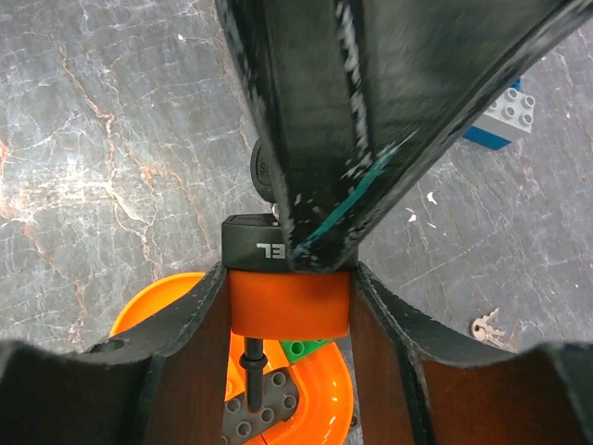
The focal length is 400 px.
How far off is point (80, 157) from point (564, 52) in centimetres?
44.4

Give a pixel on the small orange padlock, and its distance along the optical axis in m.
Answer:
[285, 304], 0.132 m

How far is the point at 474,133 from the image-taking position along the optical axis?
1.081 feet

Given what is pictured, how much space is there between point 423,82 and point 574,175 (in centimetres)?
37.5

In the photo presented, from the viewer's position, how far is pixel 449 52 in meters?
0.069

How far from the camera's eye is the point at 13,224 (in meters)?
0.244

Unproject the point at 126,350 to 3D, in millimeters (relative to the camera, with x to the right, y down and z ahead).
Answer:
(-30, 22, 70)

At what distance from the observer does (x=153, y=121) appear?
27.7cm

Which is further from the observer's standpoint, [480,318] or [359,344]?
[480,318]

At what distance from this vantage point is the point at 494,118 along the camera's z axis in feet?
0.999

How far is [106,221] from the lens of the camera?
0.258m

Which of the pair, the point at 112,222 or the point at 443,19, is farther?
the point at 112,222

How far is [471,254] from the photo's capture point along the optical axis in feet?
1.057

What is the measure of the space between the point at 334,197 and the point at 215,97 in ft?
0.743

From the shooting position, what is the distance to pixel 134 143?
0.271 m

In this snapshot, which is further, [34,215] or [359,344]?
[34,215]

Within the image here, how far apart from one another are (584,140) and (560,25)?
394mm

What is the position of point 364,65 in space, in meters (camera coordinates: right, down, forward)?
(0.013, -0.029, 0.074)
